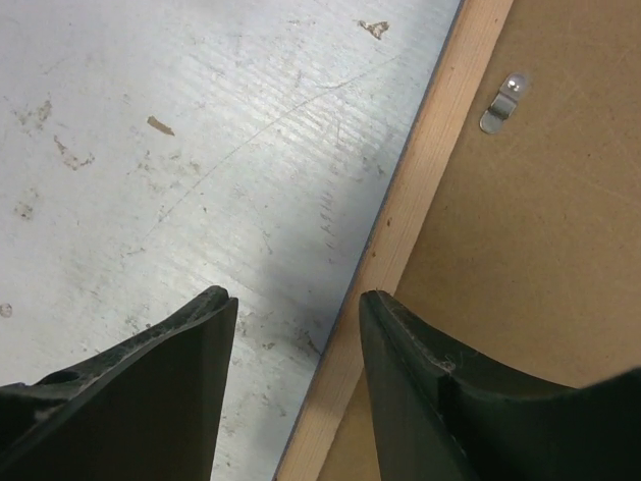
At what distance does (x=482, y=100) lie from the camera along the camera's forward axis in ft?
0.523

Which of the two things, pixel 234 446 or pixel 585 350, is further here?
pixel 234 446

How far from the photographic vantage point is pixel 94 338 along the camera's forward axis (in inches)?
7.51

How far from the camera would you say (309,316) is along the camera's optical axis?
0.183 meters

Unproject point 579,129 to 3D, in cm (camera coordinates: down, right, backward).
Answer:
(-3.9, 9.2, -15.9)

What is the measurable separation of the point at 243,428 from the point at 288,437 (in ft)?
0.067

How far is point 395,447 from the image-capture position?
0.093m

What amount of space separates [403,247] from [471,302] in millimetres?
36

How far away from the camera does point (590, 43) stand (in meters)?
0.156

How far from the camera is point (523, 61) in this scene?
0.517ft

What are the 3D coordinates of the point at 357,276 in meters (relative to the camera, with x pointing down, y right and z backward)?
(0.014, 0.014, -0.167)

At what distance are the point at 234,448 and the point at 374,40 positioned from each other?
0.179 m

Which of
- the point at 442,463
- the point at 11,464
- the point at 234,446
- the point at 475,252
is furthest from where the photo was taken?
the point at 234,446

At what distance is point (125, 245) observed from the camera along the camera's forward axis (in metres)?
0.184

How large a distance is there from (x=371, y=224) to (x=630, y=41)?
0.109m

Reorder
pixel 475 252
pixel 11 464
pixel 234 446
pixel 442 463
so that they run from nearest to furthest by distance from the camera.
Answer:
pixel 11 464 → pixel 442 463 → pixel 475 252 → pixel 234 446

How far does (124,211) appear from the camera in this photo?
0.599 ft

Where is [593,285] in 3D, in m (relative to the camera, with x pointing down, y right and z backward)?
(0.017, 0.101, -0.166)

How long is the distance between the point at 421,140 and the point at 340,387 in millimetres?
99

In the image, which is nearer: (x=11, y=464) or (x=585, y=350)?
(x=11, y=464)

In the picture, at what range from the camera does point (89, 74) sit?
0.176 m

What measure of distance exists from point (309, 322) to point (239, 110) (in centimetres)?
9.0

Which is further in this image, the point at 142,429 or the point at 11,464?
the point at 142,429
